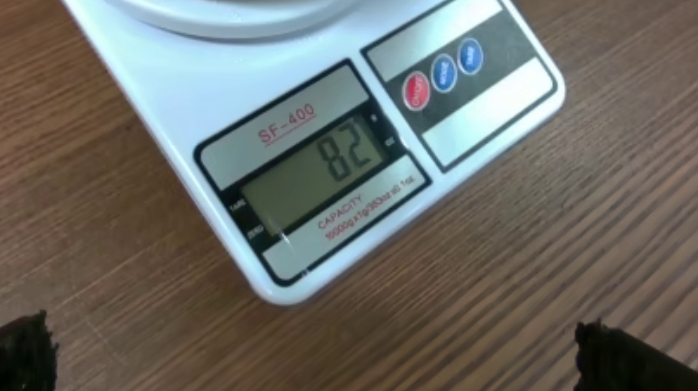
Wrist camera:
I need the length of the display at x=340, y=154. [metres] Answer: It measures roughly 0.050 m.
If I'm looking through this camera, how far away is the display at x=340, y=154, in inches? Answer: Roughly 7.9 in from the viewpoint.
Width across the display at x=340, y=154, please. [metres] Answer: 0.020 m or so.
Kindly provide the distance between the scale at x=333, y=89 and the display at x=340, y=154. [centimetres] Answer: Straight line: 2.4 cm.
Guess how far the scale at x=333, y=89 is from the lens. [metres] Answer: 0.205 m from the camera.
